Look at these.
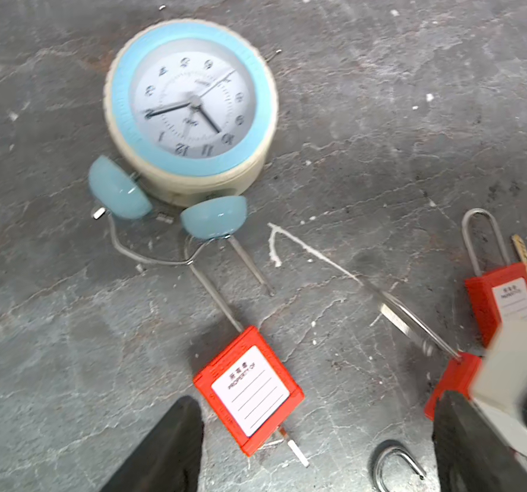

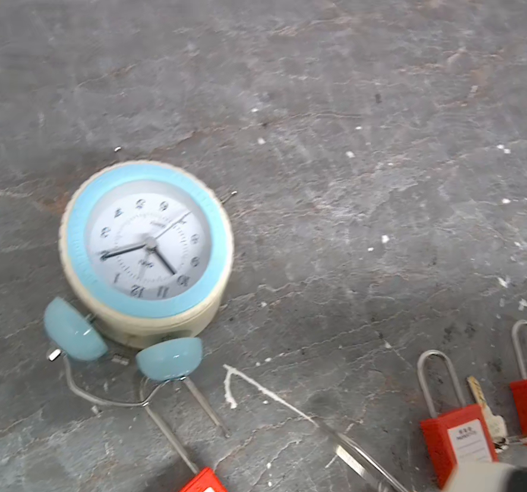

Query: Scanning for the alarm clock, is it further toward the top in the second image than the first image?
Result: No.
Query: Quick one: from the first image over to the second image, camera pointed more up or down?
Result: Up.
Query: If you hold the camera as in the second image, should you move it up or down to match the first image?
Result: Down.
